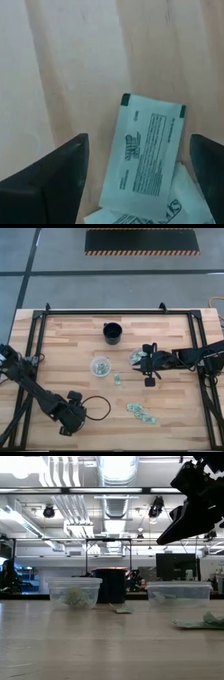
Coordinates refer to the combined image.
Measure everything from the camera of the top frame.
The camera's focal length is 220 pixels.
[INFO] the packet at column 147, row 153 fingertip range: 9 millimeters
